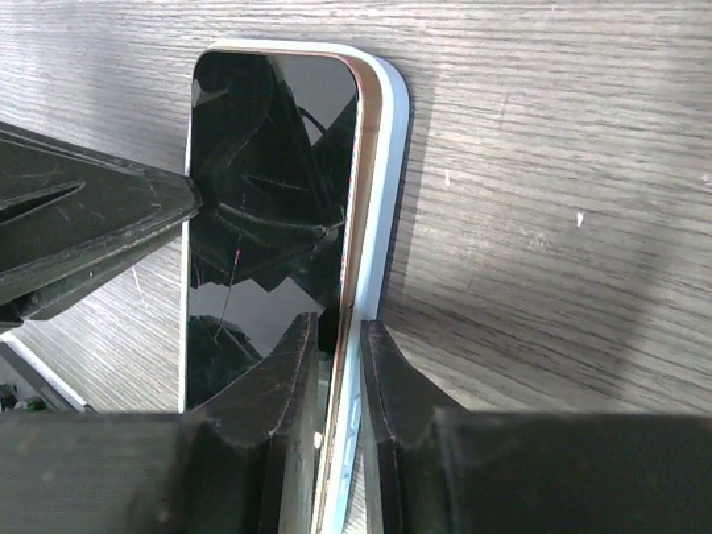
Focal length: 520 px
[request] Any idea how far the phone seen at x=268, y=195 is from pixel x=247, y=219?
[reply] 13 millimeters.
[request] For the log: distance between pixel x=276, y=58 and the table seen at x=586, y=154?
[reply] 85 millimeters.
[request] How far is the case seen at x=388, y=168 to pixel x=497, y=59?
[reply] 36 millimeters.
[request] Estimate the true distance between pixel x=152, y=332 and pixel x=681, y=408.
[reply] 209 millimeters.
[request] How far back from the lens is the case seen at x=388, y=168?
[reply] 133 millimeters.
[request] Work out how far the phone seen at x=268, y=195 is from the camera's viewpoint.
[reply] 154 millimeters.
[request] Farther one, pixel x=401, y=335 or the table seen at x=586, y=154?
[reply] Pixel x=401, y=335.
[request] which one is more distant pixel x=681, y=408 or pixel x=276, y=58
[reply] Pixel x=276, y=58.
